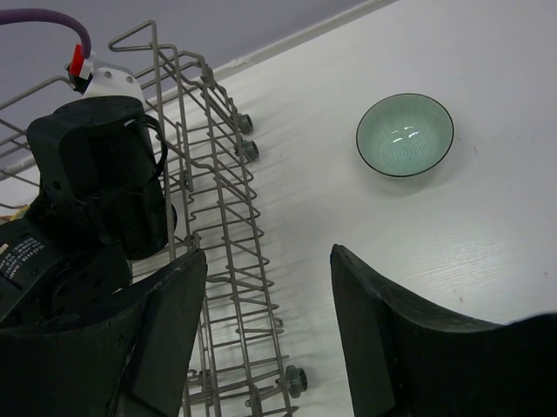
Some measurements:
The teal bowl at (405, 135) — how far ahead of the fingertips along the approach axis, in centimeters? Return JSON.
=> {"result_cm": 29.0}
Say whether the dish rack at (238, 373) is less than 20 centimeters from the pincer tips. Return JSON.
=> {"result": false}
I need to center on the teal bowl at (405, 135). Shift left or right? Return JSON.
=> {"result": "right"}
